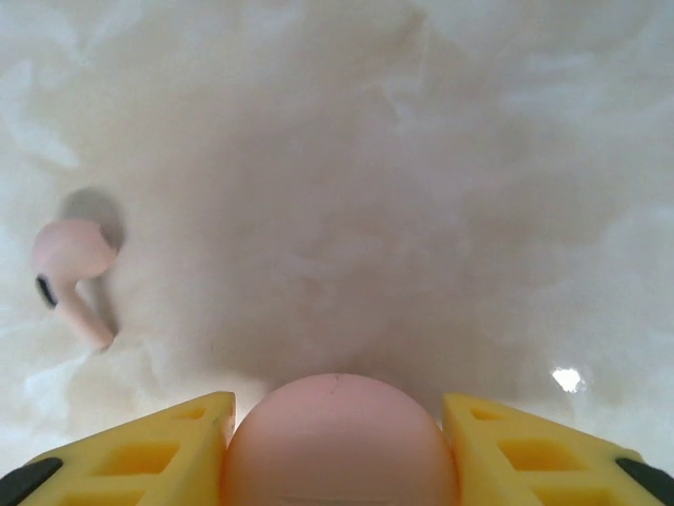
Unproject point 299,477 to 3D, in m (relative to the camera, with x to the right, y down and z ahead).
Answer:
(-0.007, 0.040, 0.075)

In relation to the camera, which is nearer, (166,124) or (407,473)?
(407,473)

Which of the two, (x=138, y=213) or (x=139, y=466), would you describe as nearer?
(x=139, y=466)

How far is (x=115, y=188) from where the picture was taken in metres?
0.10

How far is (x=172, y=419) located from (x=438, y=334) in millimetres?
60

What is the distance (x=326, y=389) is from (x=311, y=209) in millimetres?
40

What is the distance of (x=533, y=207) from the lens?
9.2 cm

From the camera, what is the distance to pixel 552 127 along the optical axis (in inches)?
3.47

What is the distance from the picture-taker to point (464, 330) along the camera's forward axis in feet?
0.32

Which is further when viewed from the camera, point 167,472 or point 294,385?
point 294,385

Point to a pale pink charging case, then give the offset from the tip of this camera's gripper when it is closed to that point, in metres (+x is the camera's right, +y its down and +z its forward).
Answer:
(339, 436), offset (0.000, -0.002, -0.017)

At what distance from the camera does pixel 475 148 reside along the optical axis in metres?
0.09

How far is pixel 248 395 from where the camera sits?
106 millimetres

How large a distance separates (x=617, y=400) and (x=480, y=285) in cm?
4.4

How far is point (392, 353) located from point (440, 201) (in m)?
0.04

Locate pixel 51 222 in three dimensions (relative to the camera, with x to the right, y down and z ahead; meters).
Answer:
(-0.066, -0.008, 0.095)

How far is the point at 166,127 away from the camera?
0.10 meters

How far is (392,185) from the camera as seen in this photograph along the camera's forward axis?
9.3 cm
